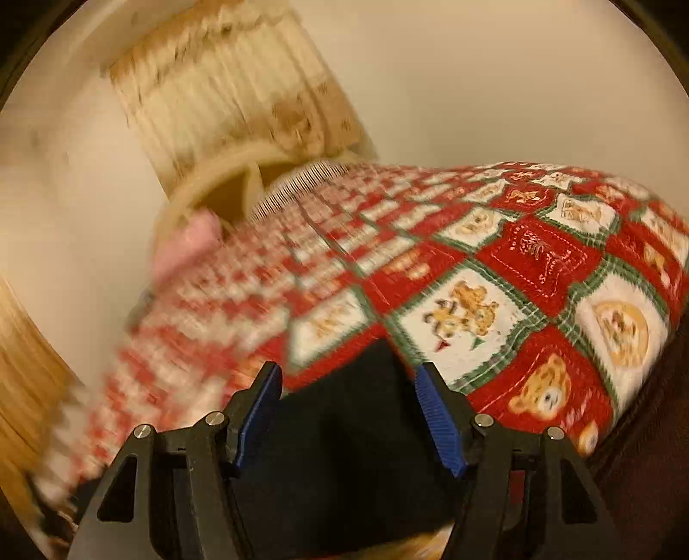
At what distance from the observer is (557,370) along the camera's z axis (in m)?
0.108

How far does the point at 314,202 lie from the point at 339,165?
0.670 m

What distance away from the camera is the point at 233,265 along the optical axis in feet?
2.842

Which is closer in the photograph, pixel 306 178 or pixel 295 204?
pixel 295 204

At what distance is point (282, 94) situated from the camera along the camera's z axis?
1.411m

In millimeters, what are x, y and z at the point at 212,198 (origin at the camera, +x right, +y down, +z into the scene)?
(-953, -696, 1617)

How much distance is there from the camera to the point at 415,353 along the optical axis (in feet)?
0.585

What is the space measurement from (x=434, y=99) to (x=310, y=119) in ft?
2.788

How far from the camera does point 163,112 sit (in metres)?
1.234

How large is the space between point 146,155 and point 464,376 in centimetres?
228.1

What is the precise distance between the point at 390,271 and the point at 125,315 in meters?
2.561

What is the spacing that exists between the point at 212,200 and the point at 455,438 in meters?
1.983

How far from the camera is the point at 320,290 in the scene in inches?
15.44

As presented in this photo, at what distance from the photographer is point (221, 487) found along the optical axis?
0.045m

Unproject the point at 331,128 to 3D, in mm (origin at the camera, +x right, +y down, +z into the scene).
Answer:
(-112, -1172, 1584)

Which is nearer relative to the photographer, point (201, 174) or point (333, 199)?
point (333, 199)

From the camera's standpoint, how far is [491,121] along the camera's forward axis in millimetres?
1009

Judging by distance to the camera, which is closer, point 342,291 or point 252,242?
point 342,291

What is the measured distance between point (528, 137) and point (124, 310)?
3.144m

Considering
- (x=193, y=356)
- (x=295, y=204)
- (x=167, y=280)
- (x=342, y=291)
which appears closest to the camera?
(x=342, y=291)

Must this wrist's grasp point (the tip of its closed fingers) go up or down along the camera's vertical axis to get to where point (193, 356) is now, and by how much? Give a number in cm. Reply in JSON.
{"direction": "down", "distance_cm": 8.8}

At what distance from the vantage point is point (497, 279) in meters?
0.188

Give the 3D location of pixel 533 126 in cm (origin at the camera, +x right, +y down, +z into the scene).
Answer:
(84.3, -77.2, 79.0)

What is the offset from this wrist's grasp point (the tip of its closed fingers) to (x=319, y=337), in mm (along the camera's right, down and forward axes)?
(-30, 5, 139)

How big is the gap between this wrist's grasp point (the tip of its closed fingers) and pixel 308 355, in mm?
133

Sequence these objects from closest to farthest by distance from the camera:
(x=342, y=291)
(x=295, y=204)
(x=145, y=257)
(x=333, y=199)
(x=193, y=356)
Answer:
(x=342, y=291) < (x=193, y=356) < (x=333, y=199) < (x=295, y=204) < (x=145, y=257)

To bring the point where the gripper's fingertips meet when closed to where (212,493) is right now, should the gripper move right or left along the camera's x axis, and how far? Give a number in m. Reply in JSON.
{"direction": "left", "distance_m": 0.032}
